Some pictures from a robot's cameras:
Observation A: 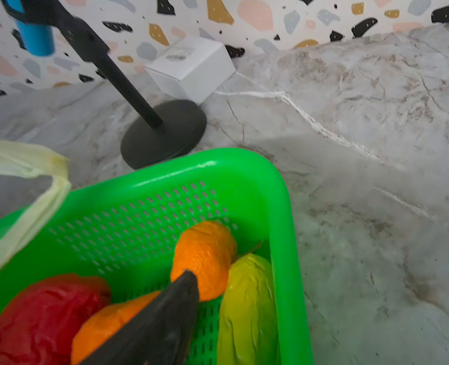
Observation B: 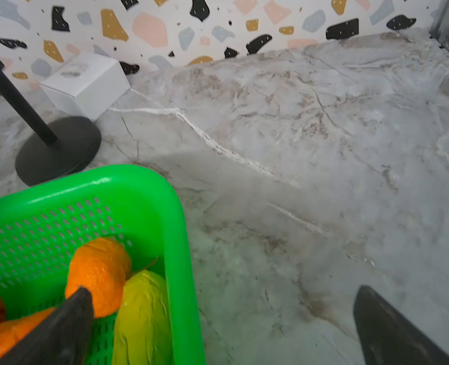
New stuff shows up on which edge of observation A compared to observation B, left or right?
left
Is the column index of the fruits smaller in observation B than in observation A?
yes
